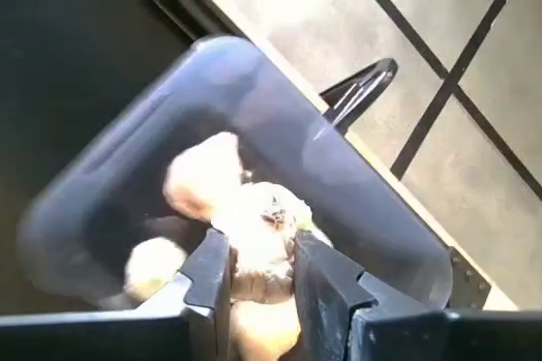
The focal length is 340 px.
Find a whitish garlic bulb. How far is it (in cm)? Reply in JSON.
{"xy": [204, 174], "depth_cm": 19.5}
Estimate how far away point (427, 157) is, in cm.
150.9
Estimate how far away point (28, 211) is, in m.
0.195
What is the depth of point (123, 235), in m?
0.208
